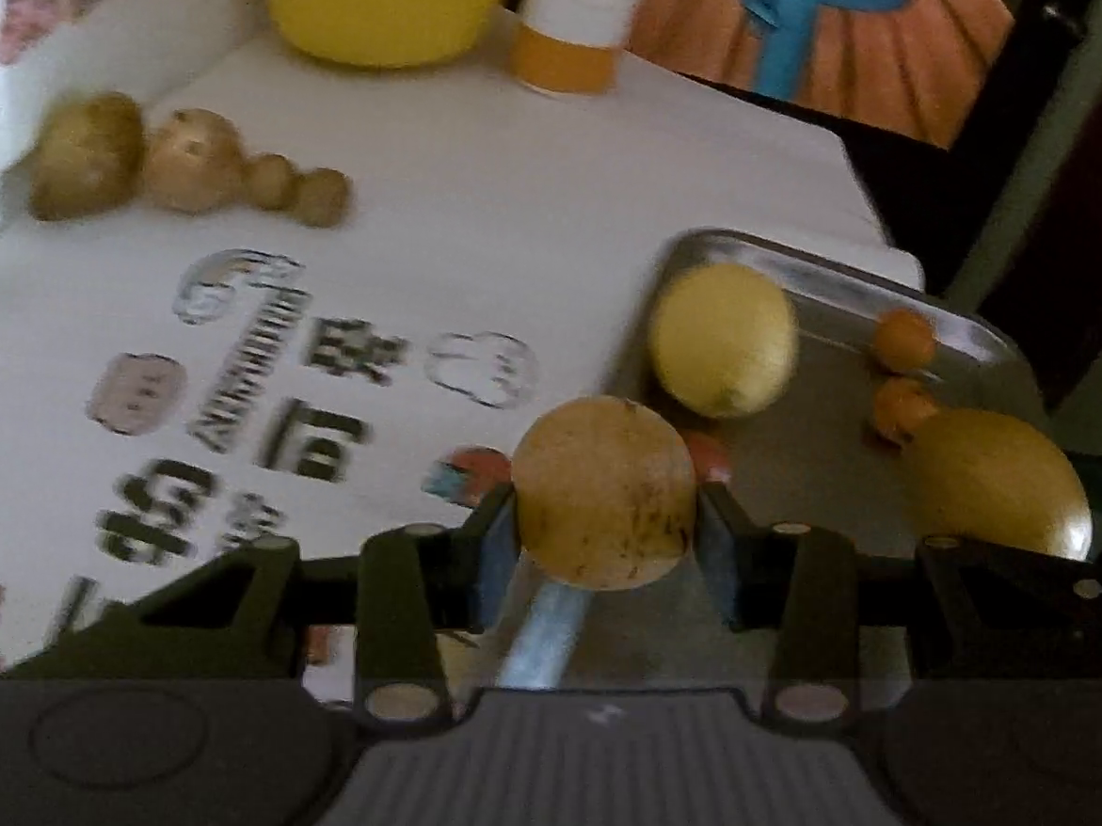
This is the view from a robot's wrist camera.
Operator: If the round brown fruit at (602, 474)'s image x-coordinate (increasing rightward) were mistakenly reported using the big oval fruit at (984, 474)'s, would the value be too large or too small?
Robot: too large
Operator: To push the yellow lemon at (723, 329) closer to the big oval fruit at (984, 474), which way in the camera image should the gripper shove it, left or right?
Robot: right
